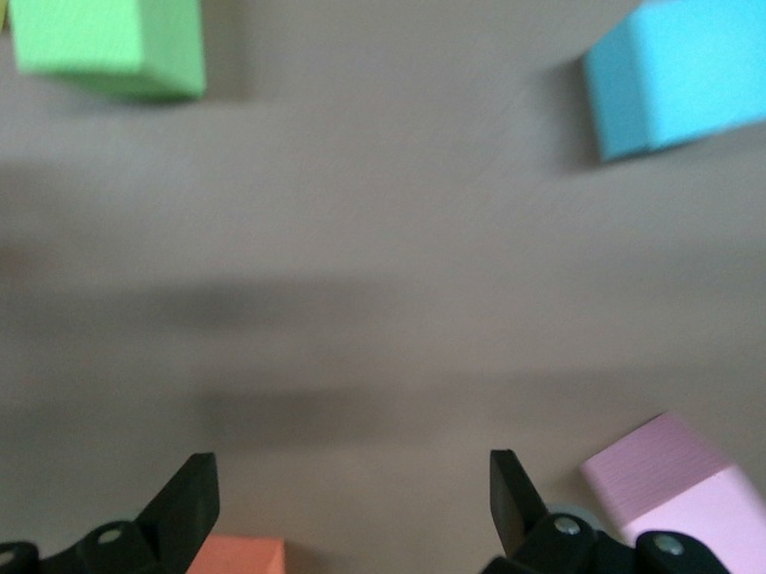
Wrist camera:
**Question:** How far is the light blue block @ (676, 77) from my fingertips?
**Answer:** It's 202 millimeters.

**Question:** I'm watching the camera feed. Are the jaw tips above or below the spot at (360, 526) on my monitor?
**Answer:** In the picture, the jaw tips are above the spot at (360, 526).

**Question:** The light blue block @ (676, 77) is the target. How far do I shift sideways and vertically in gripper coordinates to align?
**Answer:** It's 134 millimeters right and 145 millimeters up.

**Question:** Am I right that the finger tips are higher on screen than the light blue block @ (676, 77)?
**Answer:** No.

